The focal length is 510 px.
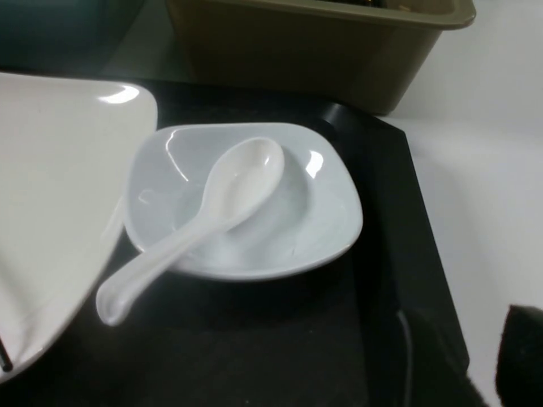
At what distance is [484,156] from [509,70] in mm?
149

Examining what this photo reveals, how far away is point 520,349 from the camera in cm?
9.4

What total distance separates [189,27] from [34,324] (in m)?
0.227

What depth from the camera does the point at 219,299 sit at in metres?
0.264

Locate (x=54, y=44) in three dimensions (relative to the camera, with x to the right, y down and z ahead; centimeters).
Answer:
(-16.4, -12.0, 39.7)

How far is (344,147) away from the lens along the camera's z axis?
14.46 inches

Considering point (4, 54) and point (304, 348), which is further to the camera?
point (4, 54)

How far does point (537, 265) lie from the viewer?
0.298 m

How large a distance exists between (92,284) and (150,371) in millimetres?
50

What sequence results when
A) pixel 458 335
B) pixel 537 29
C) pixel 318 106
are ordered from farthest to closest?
pixel 537 29
pixel 318 106
pixel 458 335

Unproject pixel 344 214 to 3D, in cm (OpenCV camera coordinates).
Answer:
(3.9, 0.6, 27.5)

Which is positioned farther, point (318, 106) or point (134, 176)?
point (318, 106)

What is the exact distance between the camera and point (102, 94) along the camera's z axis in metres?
0.370

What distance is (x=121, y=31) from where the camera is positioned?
1.510 feet

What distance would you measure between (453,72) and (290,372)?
34.6cm

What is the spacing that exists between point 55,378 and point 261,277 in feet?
0.331

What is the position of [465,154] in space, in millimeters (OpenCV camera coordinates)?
(143, -37, 378)

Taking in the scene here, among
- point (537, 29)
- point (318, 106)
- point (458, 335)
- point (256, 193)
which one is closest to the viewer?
point (458, 335)

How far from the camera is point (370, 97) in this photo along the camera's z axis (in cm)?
39.5

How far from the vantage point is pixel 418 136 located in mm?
392

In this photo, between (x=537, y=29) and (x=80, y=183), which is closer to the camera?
(x=80, y=183)

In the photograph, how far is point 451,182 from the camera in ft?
1.157

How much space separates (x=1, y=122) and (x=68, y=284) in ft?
0.521
